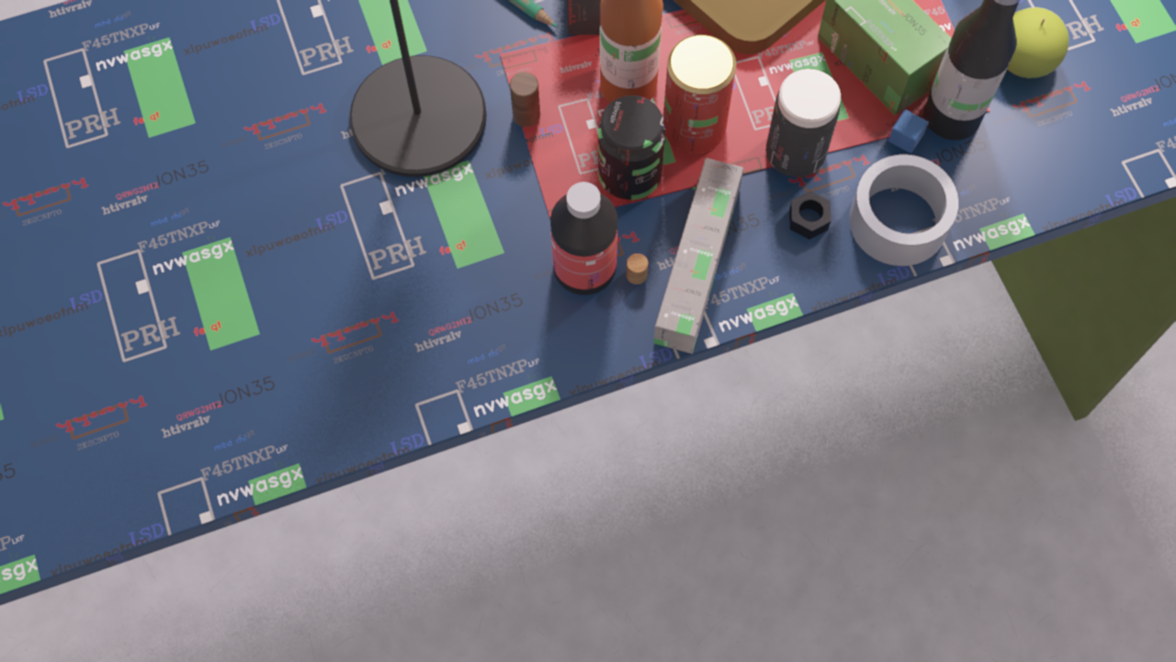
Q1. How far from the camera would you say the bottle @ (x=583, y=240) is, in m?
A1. Somewhere near 1.3 metres.

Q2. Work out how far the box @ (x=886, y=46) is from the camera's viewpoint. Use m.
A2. Roughly 1.5 metres.

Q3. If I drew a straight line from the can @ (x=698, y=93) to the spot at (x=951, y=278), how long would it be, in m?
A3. Around 1.1 metres, point to point.

